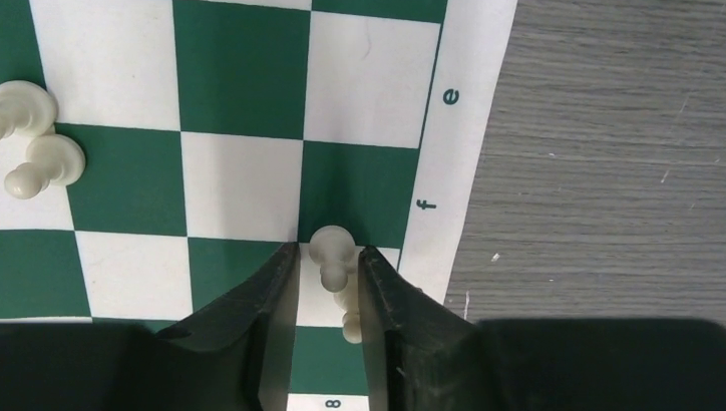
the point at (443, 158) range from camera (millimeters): 141
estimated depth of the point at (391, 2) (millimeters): 118
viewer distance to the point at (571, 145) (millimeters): 146
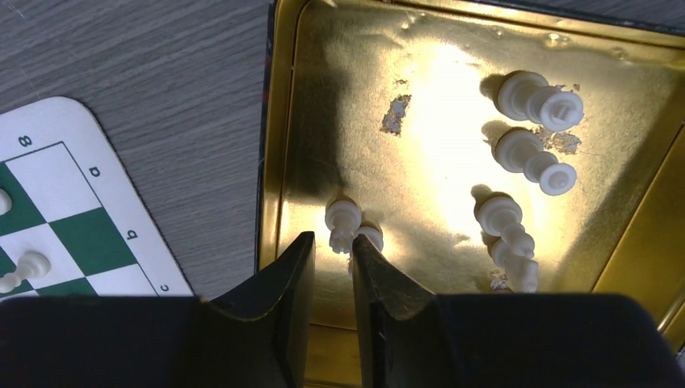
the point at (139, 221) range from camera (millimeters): 187
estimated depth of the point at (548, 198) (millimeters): 166
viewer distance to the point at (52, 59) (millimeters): 158
